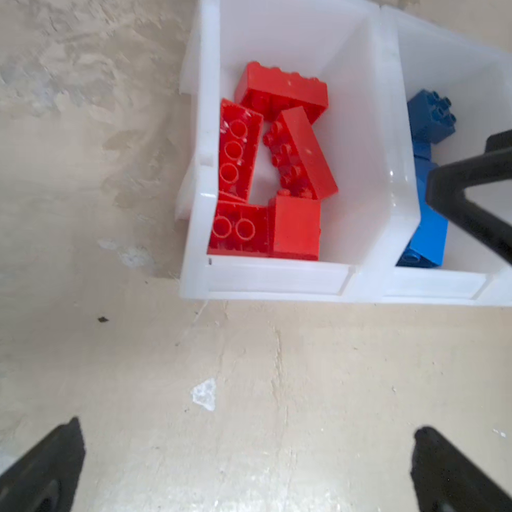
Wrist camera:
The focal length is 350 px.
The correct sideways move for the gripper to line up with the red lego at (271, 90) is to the right.
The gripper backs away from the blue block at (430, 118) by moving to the left.
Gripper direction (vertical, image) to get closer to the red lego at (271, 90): up.
